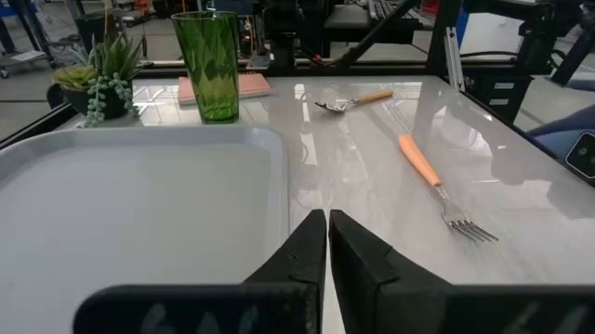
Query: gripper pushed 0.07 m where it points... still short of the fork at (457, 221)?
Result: yes
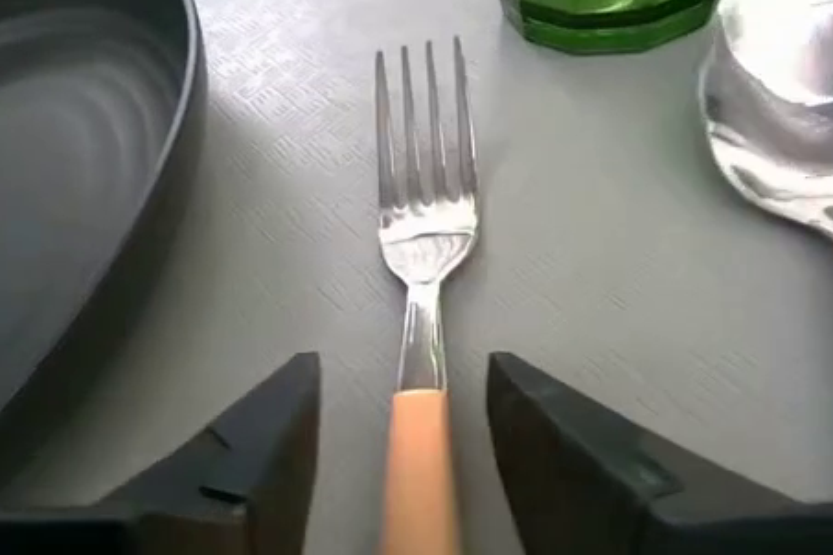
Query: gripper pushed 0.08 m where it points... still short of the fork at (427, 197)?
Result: no
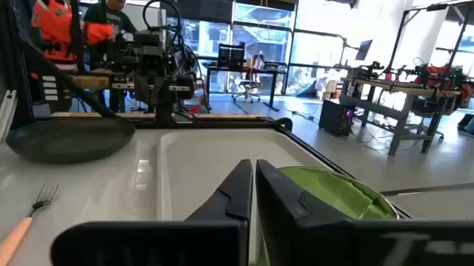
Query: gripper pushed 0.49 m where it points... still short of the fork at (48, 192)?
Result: no
